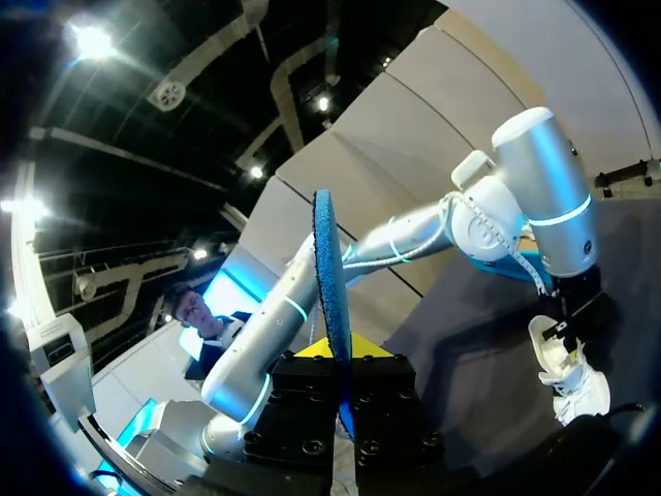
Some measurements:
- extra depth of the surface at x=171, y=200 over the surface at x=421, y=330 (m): 2.86
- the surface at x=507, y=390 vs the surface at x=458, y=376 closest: surface at x=507, y=390
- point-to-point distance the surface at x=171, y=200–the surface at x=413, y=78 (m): 5.08
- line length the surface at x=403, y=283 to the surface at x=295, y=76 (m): 4.84
